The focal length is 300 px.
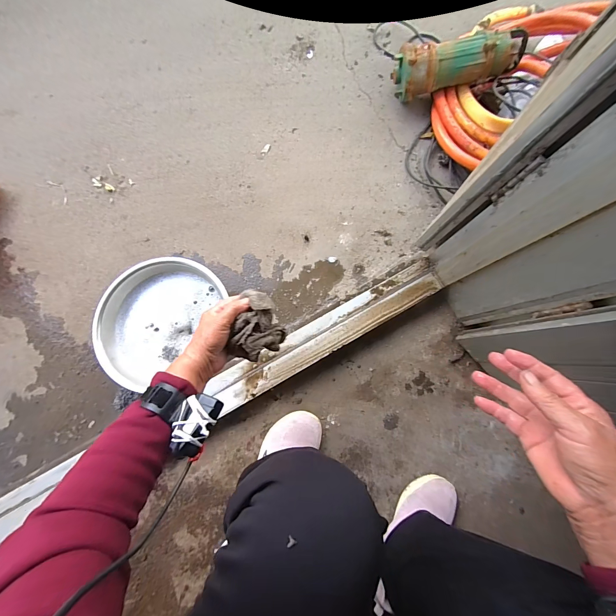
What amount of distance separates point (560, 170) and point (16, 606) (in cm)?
60.9

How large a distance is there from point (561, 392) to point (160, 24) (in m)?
1.47

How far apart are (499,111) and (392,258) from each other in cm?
61.0

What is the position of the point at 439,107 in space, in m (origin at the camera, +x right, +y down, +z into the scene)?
(0.388, -0.590, 0.883)

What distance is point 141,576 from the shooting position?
595 millimetres

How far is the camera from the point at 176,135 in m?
0.90

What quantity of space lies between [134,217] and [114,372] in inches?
16.95

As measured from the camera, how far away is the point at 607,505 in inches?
8.99

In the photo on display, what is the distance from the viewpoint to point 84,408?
2.384 ft

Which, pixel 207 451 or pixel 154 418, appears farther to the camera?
pixel 207 451

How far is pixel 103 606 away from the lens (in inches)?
8.38

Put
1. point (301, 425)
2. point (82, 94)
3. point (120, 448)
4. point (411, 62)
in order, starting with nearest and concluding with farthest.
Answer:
1. point (120, 448)
2. point (301, 425)
3. point (411, 62)
4. point (82, 94)

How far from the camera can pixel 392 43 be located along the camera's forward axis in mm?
1010

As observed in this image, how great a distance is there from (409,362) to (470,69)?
0.85 meters

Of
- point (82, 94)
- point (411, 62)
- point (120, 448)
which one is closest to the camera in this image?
point (120, 448)

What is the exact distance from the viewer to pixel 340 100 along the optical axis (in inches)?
37.28

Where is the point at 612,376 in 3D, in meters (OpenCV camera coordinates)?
(0.523, 0.118, 0.515)

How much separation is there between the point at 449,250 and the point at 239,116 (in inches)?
29.63

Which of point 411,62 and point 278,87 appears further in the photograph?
point 278,87

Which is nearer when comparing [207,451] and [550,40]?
[207,451]

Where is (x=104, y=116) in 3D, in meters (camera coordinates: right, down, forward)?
(-0.616, -0.581, 0.908)

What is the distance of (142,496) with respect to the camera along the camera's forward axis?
34.0 cm

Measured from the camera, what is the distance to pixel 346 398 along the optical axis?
0.65 m
